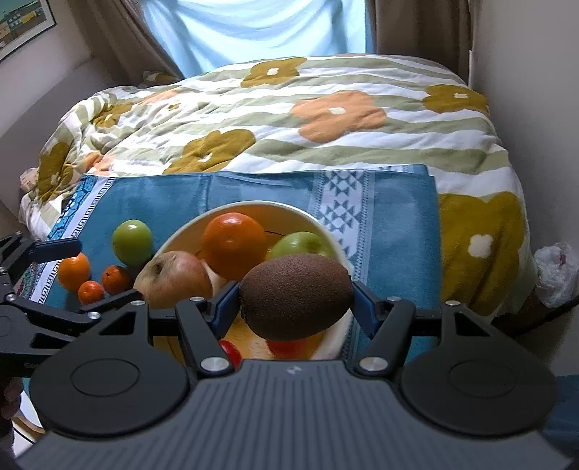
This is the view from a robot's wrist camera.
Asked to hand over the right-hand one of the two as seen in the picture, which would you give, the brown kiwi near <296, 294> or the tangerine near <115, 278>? the brown kiwi
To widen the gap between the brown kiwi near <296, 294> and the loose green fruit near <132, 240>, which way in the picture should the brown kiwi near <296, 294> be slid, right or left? right
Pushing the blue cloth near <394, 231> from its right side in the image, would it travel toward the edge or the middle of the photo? the middle
